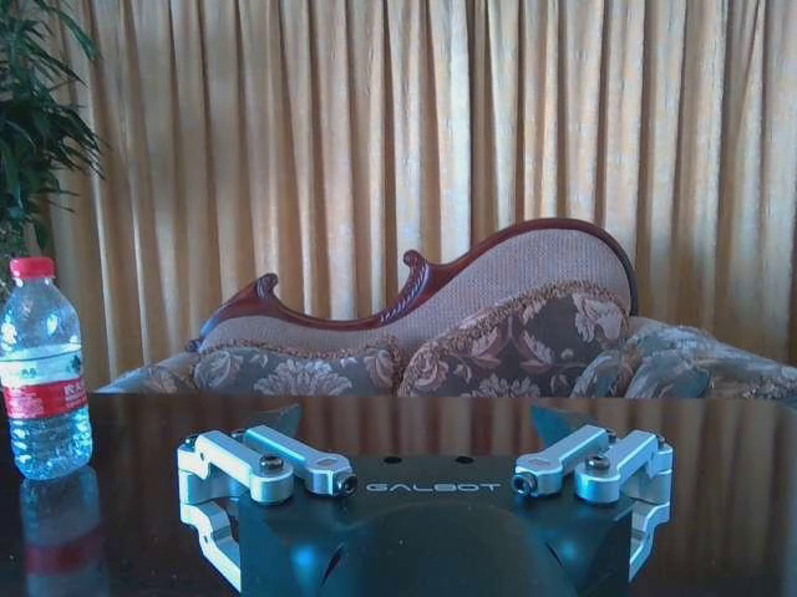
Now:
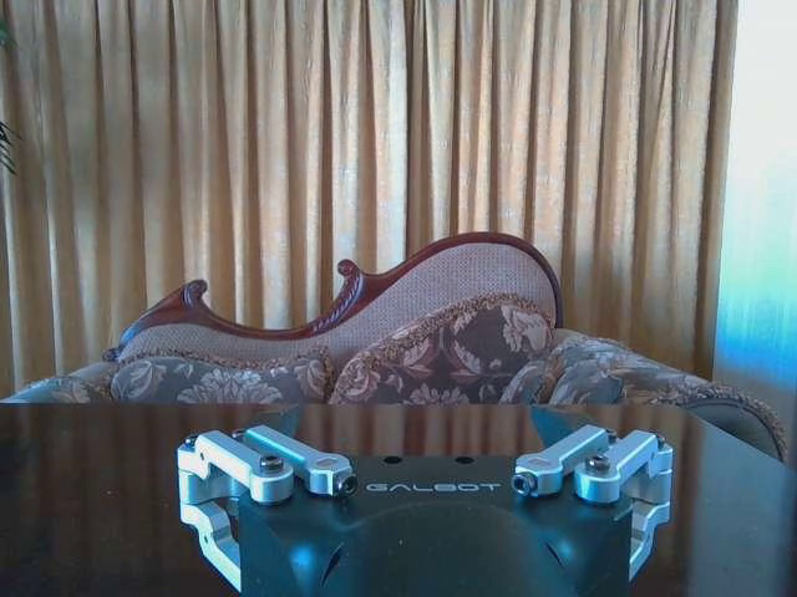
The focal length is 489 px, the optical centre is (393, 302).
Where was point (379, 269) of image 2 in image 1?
[444, 259]
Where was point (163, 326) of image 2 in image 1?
[239, 318]
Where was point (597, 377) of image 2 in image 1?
[680, 368]
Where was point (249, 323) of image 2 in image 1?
[318, 315]
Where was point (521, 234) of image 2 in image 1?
[591, 218]
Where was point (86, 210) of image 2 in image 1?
[165, 211]
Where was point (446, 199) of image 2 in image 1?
[511, 185]
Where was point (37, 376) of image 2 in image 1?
[130, 366]
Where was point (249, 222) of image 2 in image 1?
[315, 215]
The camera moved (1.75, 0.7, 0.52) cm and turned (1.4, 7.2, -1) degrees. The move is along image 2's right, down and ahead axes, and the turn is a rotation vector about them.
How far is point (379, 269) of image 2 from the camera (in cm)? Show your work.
In image 1: (444, 259)
Lens distortion: small
Without the rotation = (444, 259) rotated by (-1.4, -7.2, 1) degrees = (383, 272)
Shift in x = 383 - 379 = 4 px, too small to triangulate
Estimated depth ≈ 230.8 cm
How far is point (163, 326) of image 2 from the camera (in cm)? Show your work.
In image 1: (239, 318)
Lens distortion: small
Without the rotation = (239, 318) rotated by (-1.4, -7.2, 1) degrees = (168, 328)
Shift in x = 168 - 163 = 5 px, too small to triangulate
Estimated depth ≈ 176.3 cm
